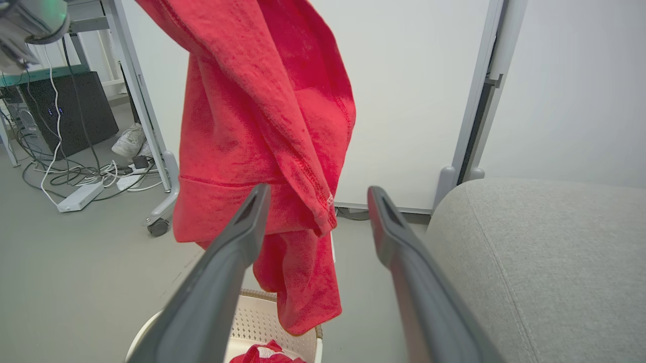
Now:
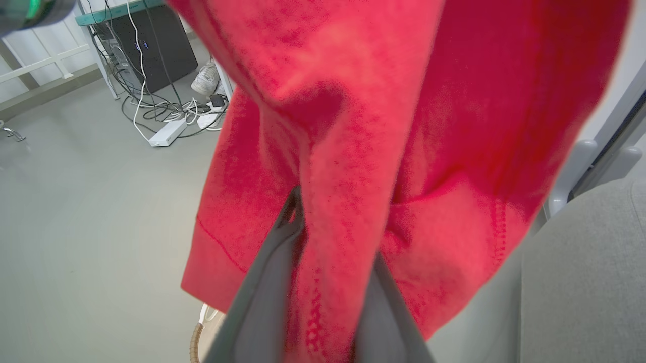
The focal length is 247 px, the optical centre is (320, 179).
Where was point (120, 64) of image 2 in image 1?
[26, 129]
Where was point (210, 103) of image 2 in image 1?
[133, 165]
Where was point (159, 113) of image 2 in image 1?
[70, 178]
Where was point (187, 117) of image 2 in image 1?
[104, 180]
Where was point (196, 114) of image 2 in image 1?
[115, 176]
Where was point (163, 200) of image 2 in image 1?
[73, 267]
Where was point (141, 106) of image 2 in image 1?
[49, 171]
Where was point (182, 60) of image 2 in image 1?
[104, 125]
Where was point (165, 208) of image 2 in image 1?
[76, 275]
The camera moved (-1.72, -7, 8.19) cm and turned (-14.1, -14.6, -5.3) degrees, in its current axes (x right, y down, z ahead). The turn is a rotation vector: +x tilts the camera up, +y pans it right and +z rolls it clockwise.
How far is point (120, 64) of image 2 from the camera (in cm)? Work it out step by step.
Same point in image 1: (26, 129)
Lens distortion: too large to triangulate
Estimated depth: about 148.2 cm
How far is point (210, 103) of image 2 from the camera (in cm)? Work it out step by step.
Same point in image 1: (133, 165)
Lens distortion: small
Without the rotation = (133, 165) rotated by (14.1, 14.6, 5.3) degrees = (216, 95)
Parallax in y = 95 - 103 = -8 px, too small to triangulate
Estimated depth: about 132.6 cm
